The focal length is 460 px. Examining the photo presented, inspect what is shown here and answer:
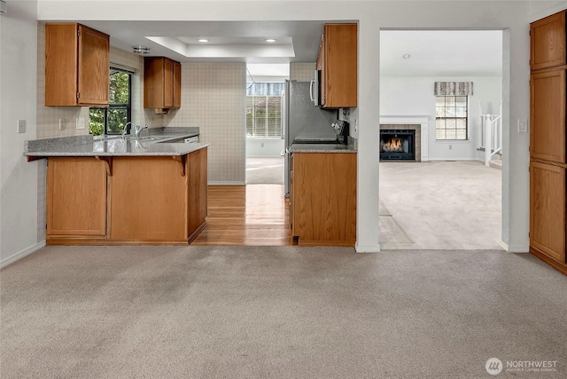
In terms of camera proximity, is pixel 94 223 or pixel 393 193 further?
pixel 393 193

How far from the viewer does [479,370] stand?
1997 mm

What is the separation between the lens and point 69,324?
2480 millimetres

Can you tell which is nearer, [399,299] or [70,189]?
[399,299]

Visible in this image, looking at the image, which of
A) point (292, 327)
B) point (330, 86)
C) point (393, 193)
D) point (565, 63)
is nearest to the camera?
point (292, 327)

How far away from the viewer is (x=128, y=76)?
6887 mm

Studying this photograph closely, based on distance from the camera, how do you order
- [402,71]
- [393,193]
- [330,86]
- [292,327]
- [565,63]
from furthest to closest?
[402,71]
[393,193]
[330,86]
[565,63]
[292,327]

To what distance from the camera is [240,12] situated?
157 inches

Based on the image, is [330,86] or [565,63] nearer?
[565,63]

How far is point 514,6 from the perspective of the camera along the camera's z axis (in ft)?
12.7

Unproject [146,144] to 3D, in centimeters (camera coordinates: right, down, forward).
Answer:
(-150, -49, 500)

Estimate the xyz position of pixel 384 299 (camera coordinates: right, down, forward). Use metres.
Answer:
(0.64, 0.69, 2.88)

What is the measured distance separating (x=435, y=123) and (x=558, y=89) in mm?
9648

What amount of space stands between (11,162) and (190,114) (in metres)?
4.64

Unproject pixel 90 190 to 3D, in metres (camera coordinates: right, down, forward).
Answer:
(-1.76, 0.01, 4.18)

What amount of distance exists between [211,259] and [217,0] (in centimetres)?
223

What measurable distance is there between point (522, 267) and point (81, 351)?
3126 millimetres

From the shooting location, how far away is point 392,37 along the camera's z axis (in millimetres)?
8156

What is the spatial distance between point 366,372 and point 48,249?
3.21 m

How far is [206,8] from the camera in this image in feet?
13.1

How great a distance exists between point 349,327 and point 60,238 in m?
2.98

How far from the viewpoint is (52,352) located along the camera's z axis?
2156mm

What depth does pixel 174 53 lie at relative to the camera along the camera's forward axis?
22.6ft
